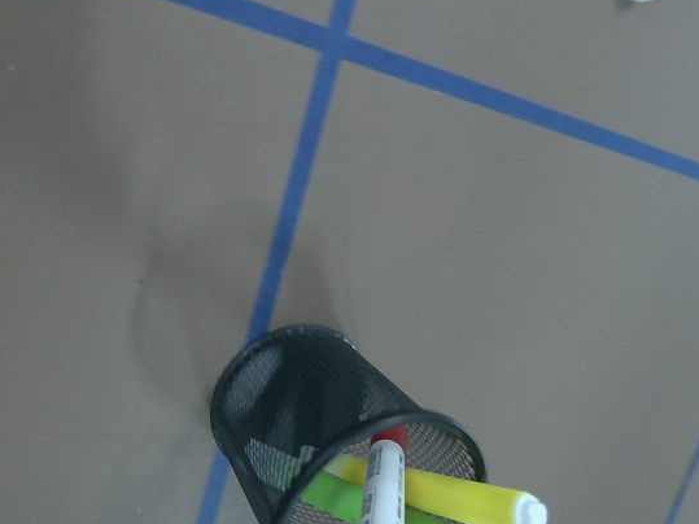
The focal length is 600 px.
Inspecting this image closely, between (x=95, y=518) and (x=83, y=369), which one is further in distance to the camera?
(x=95, y=518)

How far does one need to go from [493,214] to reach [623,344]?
0.505 ft

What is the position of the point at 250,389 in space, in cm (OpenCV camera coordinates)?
(-4.5, 5.9, 27.5)

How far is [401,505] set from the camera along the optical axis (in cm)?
19.6

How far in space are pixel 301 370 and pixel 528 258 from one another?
0.153 m

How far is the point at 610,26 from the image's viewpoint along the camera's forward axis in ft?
1.063

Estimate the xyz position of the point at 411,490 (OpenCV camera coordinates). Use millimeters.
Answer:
(22, 83, 219)

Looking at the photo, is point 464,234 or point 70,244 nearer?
point 70,244

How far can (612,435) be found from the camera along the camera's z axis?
43.1 cm

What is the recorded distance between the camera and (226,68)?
0.243 meters

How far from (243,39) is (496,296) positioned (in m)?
0.195

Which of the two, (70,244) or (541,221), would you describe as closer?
(70,244)

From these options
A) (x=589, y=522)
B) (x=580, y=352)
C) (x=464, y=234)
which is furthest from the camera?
(x=589, y=522)

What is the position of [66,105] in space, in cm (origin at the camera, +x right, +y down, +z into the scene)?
(-10.6, -5.8, 22.1)

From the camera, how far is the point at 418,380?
13.23 inches

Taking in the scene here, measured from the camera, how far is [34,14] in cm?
20.8

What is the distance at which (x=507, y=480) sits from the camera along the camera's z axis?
39.4 cm

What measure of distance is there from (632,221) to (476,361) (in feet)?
0.434

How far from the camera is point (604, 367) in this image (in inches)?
15.93

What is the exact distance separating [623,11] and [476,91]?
0.101 metres

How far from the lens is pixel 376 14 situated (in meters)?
0.264

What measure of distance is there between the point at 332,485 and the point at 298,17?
0.188m

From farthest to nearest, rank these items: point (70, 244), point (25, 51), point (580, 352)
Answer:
point (580, 352)
point (70, 244)
point (25, 51)
